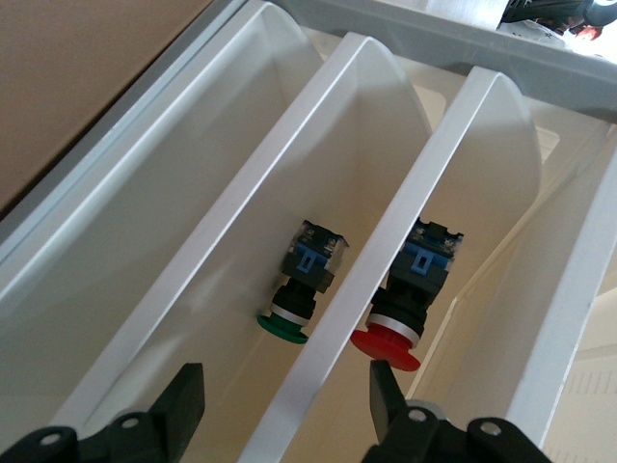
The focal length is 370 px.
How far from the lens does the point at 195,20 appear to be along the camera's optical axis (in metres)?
0.205

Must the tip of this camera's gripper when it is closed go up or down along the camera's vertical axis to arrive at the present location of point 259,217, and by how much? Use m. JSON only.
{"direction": "up", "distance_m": 0.071}

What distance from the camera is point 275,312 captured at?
25.4 centimetres

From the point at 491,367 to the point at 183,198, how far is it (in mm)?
188

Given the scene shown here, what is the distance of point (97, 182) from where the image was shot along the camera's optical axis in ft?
0.576

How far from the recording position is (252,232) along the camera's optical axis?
0.190 metres

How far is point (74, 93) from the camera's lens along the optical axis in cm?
17.0

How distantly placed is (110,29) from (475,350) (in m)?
0.243

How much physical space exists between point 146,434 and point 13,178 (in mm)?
134

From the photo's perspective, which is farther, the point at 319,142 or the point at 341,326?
the point at 319,142

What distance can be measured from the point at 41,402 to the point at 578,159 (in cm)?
31.0

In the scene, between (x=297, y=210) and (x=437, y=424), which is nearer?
(x=437, y=424)

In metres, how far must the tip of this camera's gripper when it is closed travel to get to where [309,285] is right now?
0.091

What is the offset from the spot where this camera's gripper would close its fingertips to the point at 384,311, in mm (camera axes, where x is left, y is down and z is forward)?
(-50, -21, 41)

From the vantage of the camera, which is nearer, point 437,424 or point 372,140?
point 437,424

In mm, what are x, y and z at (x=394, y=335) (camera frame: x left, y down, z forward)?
(-45, 54, 204)

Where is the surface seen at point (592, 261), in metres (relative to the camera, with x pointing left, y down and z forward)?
(-0.104, 0.010, 0.138)

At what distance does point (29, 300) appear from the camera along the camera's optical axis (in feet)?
0.561

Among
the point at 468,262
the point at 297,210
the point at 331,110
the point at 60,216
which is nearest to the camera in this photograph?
the point at 60,216

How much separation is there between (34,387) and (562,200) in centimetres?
28.7

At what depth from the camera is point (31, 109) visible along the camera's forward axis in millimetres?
158

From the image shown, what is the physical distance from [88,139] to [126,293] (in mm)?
91

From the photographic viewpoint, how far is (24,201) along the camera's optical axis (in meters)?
0.170

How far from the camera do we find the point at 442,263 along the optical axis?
0.204 metres

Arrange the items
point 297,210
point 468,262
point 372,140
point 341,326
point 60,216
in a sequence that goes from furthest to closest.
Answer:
point 468,262, point 372,140, point 297,210, point 60,216, point 341,326

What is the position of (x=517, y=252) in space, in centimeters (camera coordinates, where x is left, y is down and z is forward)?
(-12.5, 1.0, 22.5)

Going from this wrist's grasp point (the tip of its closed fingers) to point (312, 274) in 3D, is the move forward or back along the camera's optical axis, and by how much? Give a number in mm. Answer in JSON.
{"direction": "forward", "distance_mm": 82}
